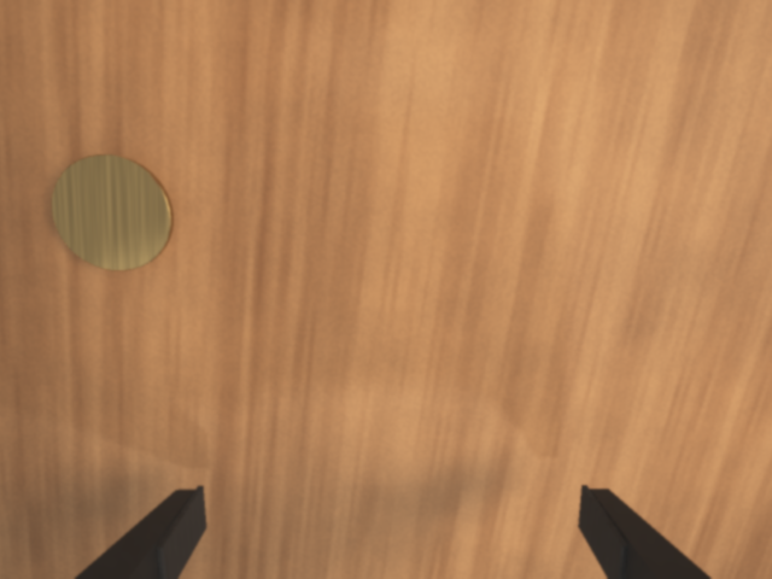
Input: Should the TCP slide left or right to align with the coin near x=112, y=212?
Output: Confirmed: left.
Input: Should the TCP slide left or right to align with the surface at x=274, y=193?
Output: Confirmed: left.
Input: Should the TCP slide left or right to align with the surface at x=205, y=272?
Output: Confirmed: left.
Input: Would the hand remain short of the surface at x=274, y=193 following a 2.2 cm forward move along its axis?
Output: no
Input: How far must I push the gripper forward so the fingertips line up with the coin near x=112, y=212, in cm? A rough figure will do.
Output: Looks like 1 cm.
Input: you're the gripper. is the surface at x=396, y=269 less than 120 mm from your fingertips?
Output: yes
